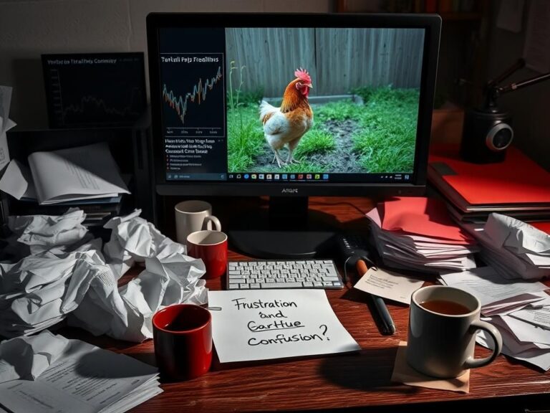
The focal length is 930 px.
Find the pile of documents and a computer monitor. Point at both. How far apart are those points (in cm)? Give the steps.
Pile of documents: at (420, 236), depth ~ 161.4 cm
Computer monitor: at (291, 112), depth ~ 162.2 cm
Gap in the image plane ~ 31.1 cm
Depth gap = 162.2 - 161.4 = 0.8 cm
Total distance = sqrt(gap in the image plane**2 + depth gap**2) = sqrt(31.1**2 + 0.8**2) = 31.1 cm
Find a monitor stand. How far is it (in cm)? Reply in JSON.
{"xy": [285, 231], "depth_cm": 174.4}
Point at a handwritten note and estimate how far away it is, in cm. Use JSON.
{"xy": [276, 324], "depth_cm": 146.3}
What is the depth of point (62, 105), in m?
1.860
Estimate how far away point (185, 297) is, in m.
1.491
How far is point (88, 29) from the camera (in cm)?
187.3
